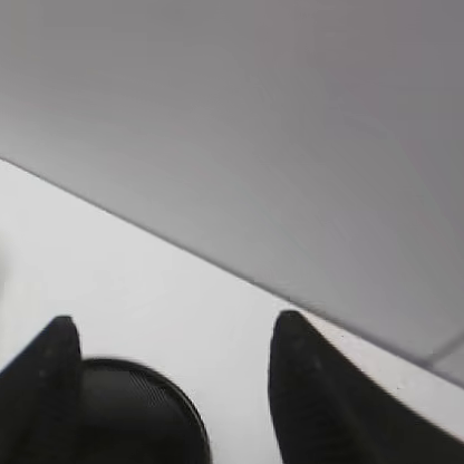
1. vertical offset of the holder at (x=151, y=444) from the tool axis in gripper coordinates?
Move 12.7cm down.
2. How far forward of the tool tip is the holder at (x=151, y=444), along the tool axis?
10.5cm from the fingertips.
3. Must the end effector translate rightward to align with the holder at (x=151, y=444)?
no
